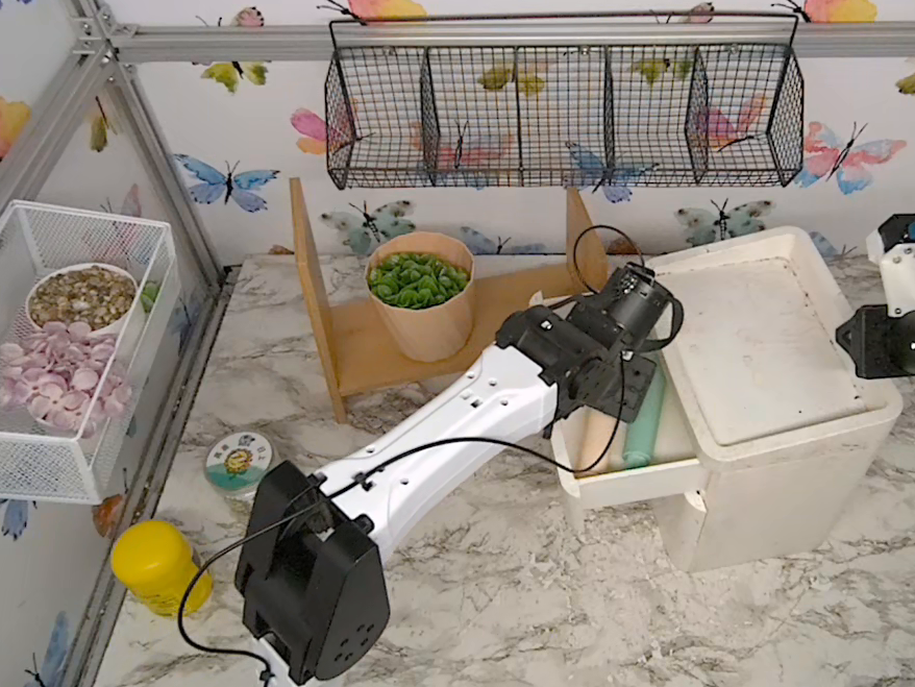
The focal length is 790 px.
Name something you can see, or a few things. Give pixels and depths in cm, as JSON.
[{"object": "round green tin", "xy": [238, 462], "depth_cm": 92.1}]
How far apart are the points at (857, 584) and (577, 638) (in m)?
0.33
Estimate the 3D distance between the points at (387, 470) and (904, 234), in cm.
50.1
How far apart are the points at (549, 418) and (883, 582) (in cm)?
54.7
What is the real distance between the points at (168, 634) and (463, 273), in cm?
53.1
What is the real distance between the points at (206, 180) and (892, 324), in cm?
93.6
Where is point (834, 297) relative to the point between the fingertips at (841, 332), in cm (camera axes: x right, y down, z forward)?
-0.2, -3.6, 1.6
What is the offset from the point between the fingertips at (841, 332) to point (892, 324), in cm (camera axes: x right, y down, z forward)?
0.5, -0.4, -10.9
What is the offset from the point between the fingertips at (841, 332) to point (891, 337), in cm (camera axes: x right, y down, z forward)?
0.2, 0.7, -11.3
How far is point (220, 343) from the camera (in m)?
1.15
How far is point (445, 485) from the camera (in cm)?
54.0
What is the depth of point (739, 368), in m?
0.81
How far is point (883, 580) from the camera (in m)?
0.92
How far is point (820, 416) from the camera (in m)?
0.76
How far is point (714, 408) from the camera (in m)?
0.78
